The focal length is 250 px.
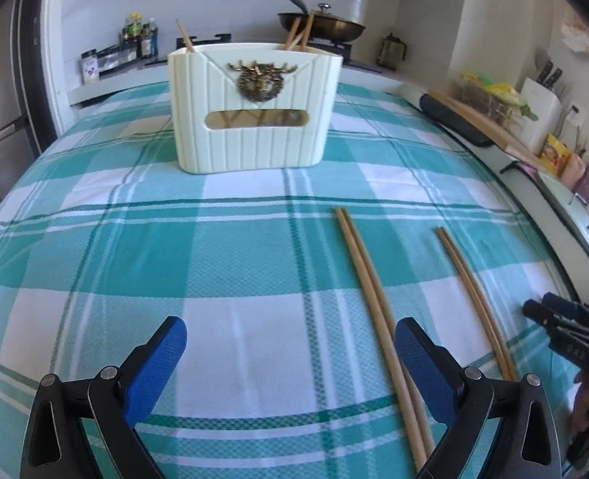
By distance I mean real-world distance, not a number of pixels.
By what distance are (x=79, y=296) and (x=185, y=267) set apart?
0.290ft

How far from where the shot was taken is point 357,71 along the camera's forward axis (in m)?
0.568

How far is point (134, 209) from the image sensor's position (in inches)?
7.55

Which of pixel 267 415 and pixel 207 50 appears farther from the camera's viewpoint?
pixel 207 50

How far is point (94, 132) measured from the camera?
30.8cm

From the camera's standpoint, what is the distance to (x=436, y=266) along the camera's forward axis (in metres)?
0.190

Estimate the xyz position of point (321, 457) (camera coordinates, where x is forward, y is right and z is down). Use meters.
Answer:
(0.090, 0.015, 0.109)

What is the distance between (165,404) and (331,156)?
290 mm

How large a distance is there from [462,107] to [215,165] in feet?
1.787

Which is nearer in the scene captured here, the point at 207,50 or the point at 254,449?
the point at 254,449

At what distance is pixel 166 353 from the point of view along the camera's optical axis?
8.4cm

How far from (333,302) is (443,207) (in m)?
0.192

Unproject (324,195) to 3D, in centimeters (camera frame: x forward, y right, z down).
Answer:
(23.2, 2.8, -4.1)

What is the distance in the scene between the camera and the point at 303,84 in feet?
0.626

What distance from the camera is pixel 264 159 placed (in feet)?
0.793

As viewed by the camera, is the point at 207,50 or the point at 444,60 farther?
the point at 444,60

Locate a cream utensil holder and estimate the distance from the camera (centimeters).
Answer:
(251, 113), 20.2 centimeters

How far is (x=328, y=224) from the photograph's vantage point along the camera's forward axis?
20.5 cm
